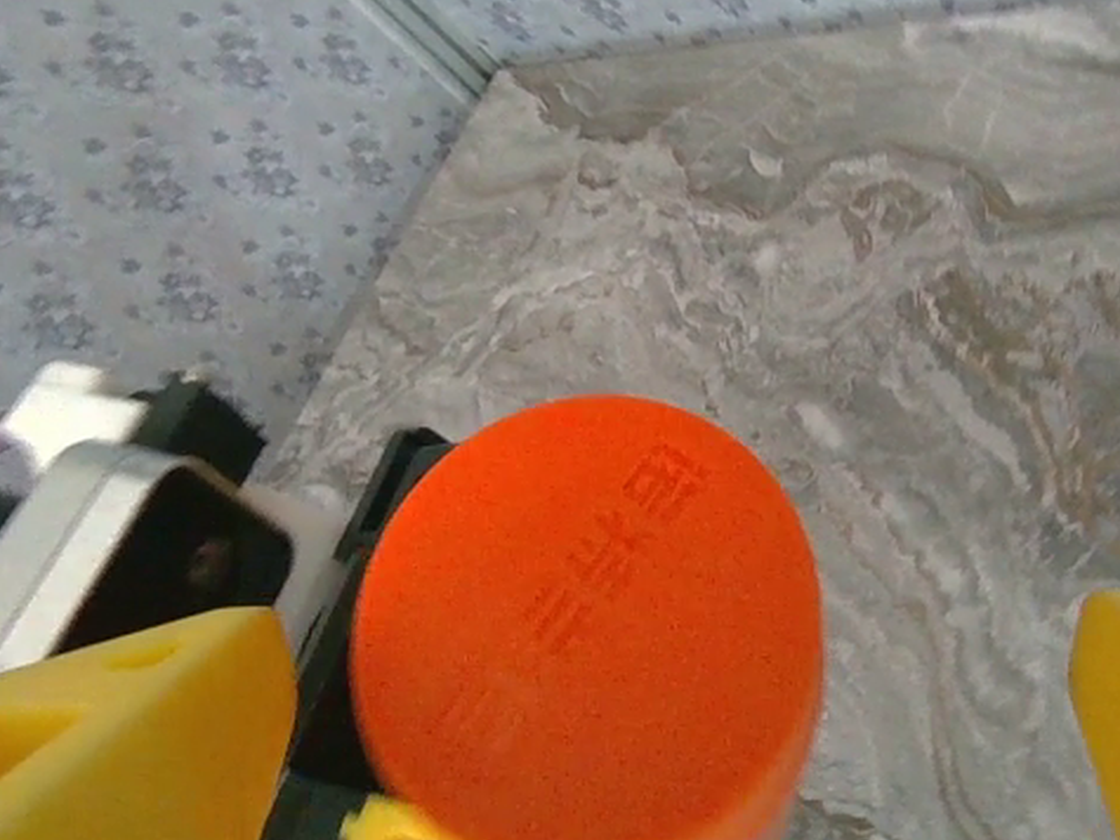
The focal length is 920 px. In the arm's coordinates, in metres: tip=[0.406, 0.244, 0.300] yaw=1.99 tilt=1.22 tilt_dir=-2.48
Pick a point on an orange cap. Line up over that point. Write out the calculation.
Orange cap: at (590, 666)
Where the gripper would land: (680, 644)
Error right in the image ≈ -0.008 m
Error up in the image ≈ -0.002 m
Image right, in the arm's axes = (cos(yaw), sin(yaw)) = (cos(1.99), sin(1.99)) = (-0.407, 0.913)
Image up, in the arm's axes = (-sin(yaw), cos(yaw)) = (-0.913, -0.407)
Move = error right × image right + error up × image up = -0.008 × (-0.407, 0.913) + (-0.002) × (-0.913, -0.407) = (0.005, -0.006) m
Target = tip + move = (0.406, 0.244) + (0.005, -0.006) = (0.411, 0.238) m
Distance to move = √(0.005² + (-0.006)²) = 0.008 m
Lined up before the move (within 0.02 m)? 0.008 < 0.02, so yes
